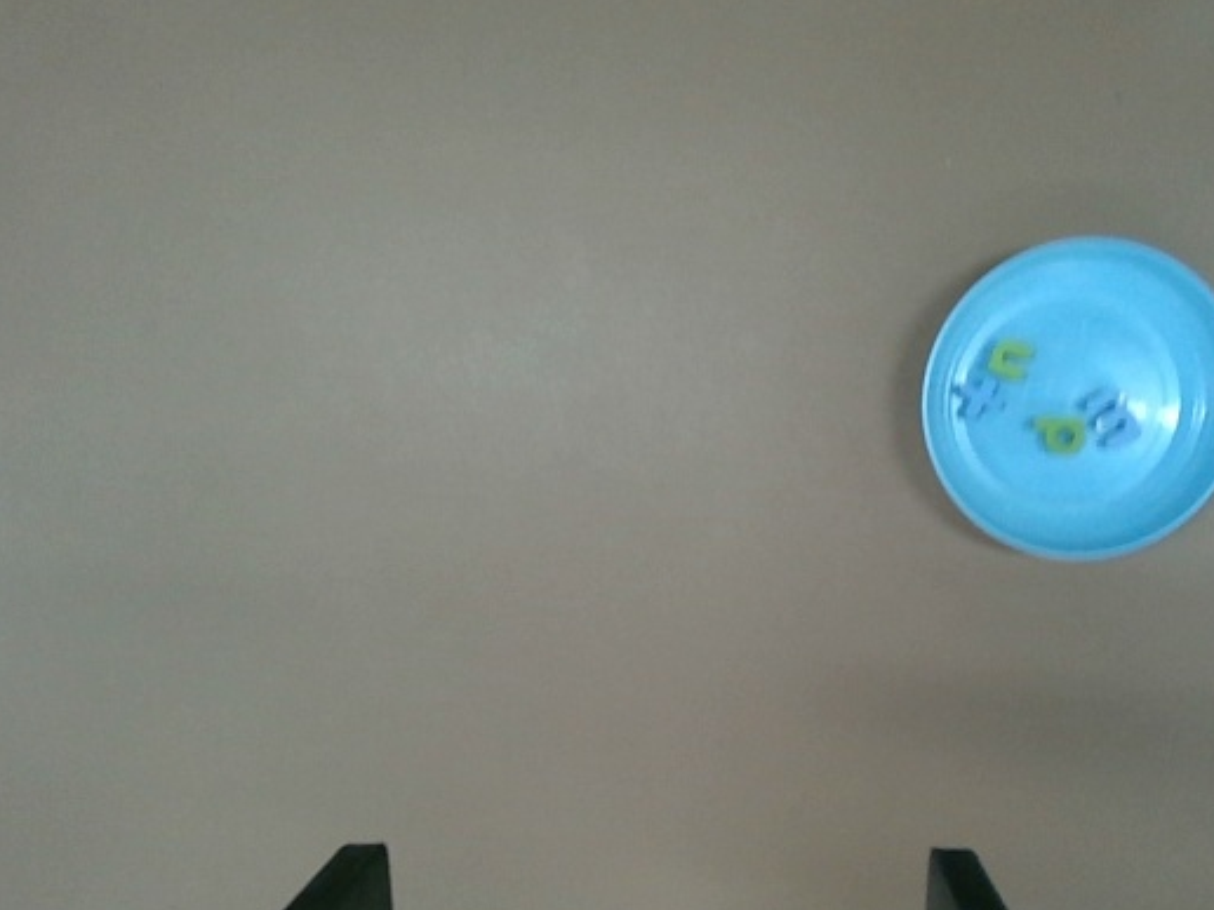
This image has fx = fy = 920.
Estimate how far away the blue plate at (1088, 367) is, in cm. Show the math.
Physical span ~ 20.0 cm
Edges: (1085, 238), (1085, 558)
Apparent span = 558 - 238 = 320 px
Depth = focal length * physical span / apparent span = 920 * 20.0 / 320 = 57.5 cm
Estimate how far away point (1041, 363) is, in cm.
59.2
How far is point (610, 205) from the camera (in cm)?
61.6
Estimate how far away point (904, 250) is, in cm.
59.9
